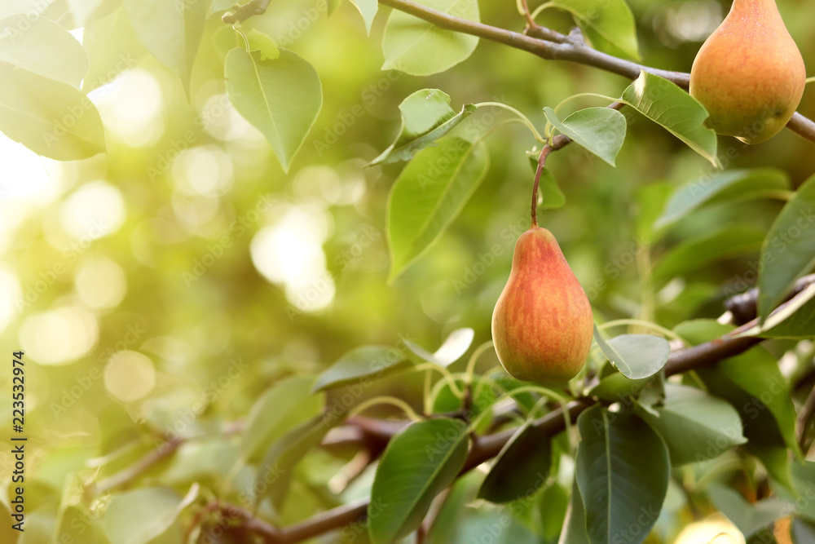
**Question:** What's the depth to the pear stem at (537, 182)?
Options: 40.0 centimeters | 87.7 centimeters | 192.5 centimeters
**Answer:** 40.0 centimeters

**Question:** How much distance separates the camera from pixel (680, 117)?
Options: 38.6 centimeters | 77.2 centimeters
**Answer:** 38.6 centimeters

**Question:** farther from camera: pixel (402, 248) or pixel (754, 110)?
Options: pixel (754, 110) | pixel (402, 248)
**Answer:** pixel (402, 248)

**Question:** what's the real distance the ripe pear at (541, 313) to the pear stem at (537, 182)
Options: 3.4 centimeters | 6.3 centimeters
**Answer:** 6.3 centimeters

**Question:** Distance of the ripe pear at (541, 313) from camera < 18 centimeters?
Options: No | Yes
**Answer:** No

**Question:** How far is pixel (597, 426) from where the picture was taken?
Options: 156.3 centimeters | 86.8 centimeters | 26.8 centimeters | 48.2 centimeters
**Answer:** 48.2 centimeters

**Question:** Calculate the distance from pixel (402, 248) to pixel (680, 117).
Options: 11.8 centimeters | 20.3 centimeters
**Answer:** 20.3 centimeters

